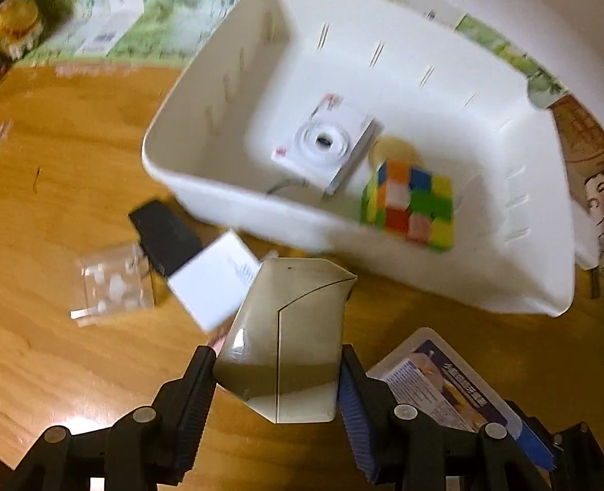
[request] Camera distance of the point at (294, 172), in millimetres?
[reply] Approx. 251 millimetres
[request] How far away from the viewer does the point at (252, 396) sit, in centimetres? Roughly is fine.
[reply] Approx. 10 centimetres
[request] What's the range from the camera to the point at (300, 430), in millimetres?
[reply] Approx. 203 millimetres
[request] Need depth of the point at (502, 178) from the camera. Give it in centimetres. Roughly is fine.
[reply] Approx. 30 centimetres
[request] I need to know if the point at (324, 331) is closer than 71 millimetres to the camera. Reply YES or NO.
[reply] NO
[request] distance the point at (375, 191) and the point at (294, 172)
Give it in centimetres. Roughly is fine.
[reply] Approx. 7 centimetres
